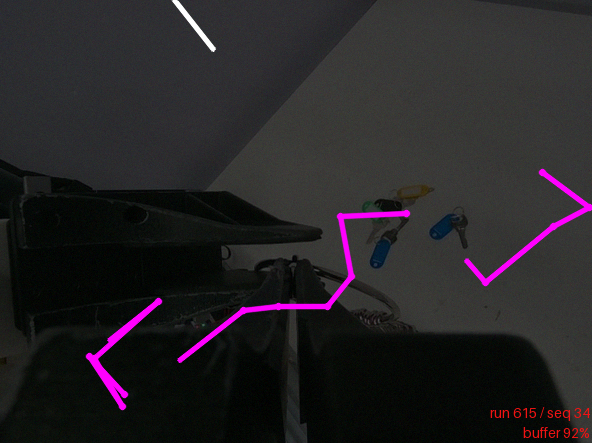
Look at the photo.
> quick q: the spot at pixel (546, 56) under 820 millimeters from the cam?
Yes
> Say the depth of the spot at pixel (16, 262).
~147 millimeters
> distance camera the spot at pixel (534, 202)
~483 millimeters
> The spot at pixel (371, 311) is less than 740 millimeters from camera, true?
Yes
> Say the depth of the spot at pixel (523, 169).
~509 millimeters
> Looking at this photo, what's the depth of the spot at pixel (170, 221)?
~157 millimeters
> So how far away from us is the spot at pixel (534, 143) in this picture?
~517 millimeters
